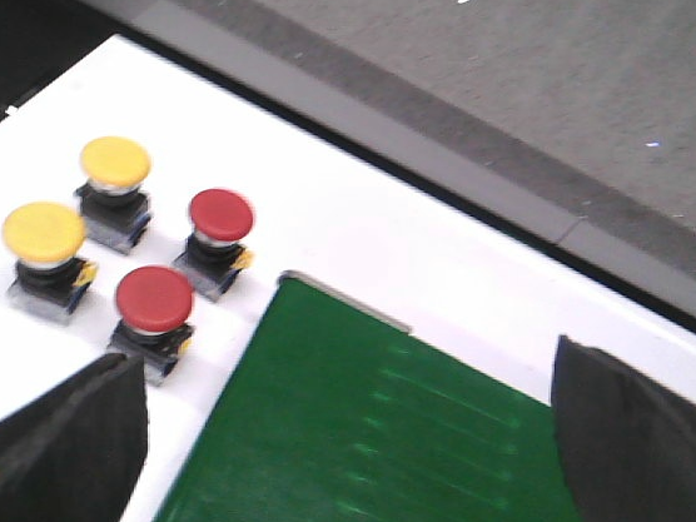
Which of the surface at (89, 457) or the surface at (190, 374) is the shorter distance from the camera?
surface at (89, 457)
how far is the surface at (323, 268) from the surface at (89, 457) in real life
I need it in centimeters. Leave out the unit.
36.1
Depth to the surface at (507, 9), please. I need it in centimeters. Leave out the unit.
55.2
